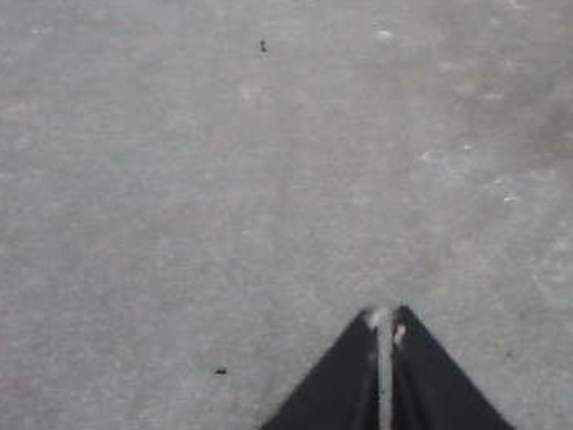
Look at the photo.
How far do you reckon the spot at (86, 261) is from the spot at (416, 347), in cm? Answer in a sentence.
The real-world distance between the spot at (86, 261) and the spot at (416, 347) is approximately 23.2 cm.
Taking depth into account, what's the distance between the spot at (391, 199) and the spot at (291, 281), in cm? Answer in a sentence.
In the real scene, the spot at (391, 199) and the spot at (291, 281) are separated by 6.6 cm, point to point.
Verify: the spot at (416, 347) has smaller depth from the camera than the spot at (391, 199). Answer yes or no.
yes
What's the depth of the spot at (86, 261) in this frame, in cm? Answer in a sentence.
From the viewpoint of this photo, the spot at (86, 261) is 31.6 cm away.
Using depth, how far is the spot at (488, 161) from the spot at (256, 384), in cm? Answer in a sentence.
The spot at (488, 161) and the spot at (256, 384) sit about 16.2 cm from each other.
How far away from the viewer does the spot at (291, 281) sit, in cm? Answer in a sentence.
The camera is separated from the spot at (291, 281) by 29.8 cm.
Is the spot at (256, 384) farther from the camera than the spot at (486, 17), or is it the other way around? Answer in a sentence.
For the spot at (256, 384) versus the spot at (486, 17), the deeper object is the spot at (486, 17).
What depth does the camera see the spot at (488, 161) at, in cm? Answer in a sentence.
From the viewpoint of this photo, the spot at (488, 161) is 35.0 cm away.
